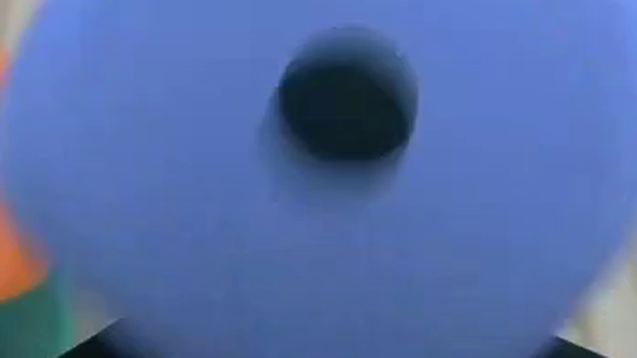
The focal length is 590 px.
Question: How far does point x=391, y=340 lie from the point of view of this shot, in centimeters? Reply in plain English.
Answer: Estimated at 7.1 cm.

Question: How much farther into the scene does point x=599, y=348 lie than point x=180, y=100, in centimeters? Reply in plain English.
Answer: About 27.5 cm further away.

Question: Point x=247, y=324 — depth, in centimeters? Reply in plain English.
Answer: The camera is 7.0 cm from point x=247, y=324.

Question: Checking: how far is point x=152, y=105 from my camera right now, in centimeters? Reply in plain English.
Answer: It's roughly 6.6 cm from the lens.

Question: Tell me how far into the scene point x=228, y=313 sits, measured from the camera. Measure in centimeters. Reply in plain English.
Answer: I'd say 7.0 cm.

